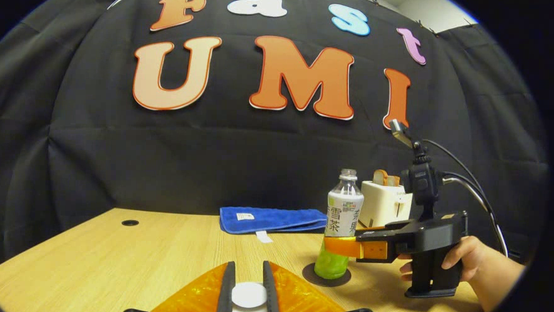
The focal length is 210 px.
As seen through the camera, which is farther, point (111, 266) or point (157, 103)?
point (157, 103)

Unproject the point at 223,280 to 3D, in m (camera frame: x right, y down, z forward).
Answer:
(-0.031, 0.088, 0.100)

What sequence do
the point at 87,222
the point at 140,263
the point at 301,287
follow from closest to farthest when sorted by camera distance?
1. the point at 301,287
2. the point at 140,263
3. the point at 87,222

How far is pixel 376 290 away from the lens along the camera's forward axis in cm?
25.0

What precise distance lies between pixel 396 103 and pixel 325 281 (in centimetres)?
75.1

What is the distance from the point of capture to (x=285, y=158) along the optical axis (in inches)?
25.62

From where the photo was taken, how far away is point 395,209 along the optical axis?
1.689ft

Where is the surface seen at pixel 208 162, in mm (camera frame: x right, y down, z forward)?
(-217, 22, 615)

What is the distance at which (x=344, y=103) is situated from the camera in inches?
25.70

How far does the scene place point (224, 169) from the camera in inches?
24.65

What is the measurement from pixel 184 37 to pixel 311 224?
83.1 centimetres

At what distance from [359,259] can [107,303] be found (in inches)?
14.80

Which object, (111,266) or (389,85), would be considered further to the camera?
(389,85)

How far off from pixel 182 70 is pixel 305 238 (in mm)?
706

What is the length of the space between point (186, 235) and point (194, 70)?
0.58m

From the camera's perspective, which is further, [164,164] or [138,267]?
[164,164]

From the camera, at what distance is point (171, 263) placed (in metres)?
0.31

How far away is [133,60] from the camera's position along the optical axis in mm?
516

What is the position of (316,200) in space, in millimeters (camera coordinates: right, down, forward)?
(141, 172, 684)

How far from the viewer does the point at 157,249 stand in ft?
1.14

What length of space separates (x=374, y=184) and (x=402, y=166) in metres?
0.24

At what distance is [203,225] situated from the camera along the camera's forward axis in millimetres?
552

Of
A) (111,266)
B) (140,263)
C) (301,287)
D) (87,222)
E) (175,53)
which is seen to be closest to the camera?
(301,287)
